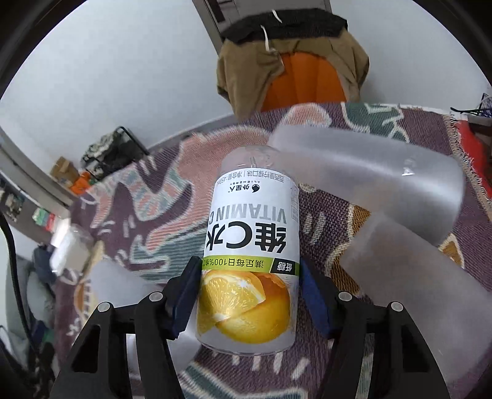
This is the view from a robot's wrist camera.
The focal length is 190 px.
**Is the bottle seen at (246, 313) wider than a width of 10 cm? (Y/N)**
N

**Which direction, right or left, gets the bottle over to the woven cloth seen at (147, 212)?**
left

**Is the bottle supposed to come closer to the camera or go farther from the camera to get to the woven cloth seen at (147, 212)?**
farther

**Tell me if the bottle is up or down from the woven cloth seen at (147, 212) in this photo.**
down

